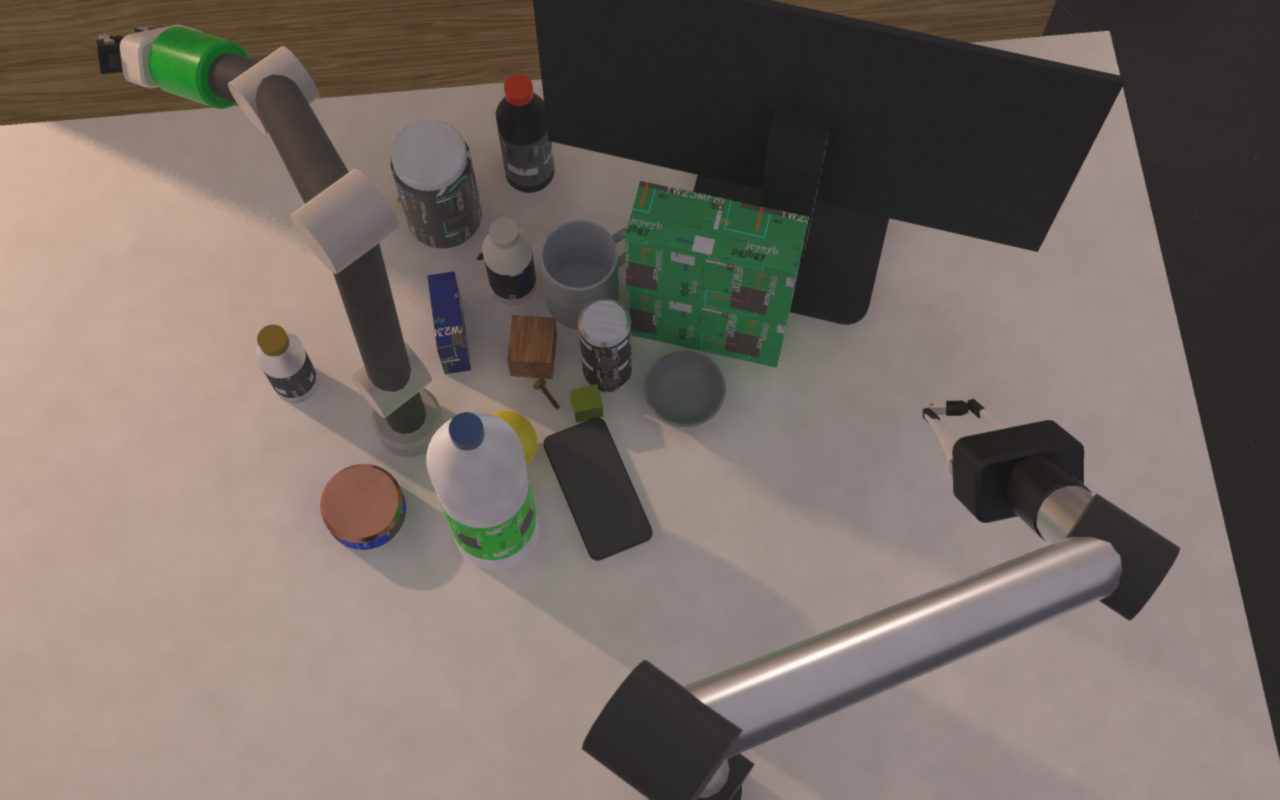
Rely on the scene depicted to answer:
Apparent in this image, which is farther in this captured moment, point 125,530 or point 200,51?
point 125,530

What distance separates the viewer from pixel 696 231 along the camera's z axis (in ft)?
5.089

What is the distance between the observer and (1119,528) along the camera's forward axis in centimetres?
115.2

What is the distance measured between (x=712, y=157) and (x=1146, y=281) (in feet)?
1.679

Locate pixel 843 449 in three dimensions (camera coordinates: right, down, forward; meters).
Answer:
(0.216, 0.052, 1.726)

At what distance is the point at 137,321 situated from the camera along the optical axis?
1.782 meters

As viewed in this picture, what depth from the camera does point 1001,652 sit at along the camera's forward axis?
5.410ft

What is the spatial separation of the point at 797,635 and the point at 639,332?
36.6 centimetres

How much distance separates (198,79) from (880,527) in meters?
0.807

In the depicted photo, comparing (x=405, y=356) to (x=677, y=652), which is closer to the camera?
(x=405, y=356)

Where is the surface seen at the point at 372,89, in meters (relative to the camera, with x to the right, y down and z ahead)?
(-0.357, -0.415, 2.176)

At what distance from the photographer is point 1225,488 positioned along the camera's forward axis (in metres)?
2.358

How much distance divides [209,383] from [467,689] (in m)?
0.440

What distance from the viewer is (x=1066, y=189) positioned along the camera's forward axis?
5.115 ft

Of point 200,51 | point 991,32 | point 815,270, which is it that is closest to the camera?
point 200,51

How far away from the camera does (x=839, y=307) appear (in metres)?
1.774

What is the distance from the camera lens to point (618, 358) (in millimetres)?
1666
